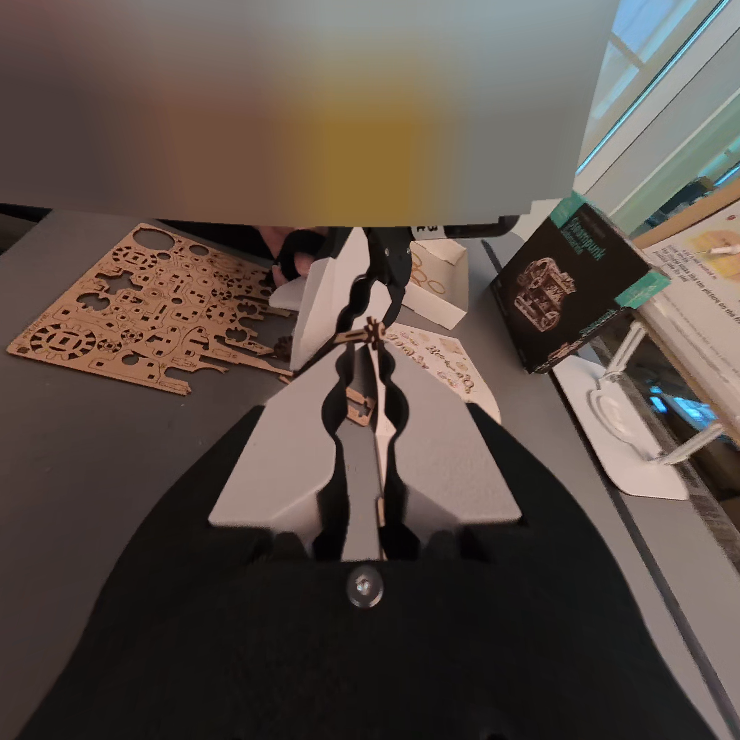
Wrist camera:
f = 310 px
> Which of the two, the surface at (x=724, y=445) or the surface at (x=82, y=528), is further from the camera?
Between the surface at (x=724, y=445) and the surface at (x=82, y=528), the object deeper in the scene is the surface at (x=724, y=445).
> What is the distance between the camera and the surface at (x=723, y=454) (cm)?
The surface at (x=723, y=454) is at a depth of 206.6 centimeters.
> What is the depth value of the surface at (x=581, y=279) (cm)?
The camera depth at the surface at (x=581, y=279) is 38.0 centimeters.
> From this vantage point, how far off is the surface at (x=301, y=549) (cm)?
Measured from the camera, the surface at (x=301, y=549) is 5.8 centimeters away.
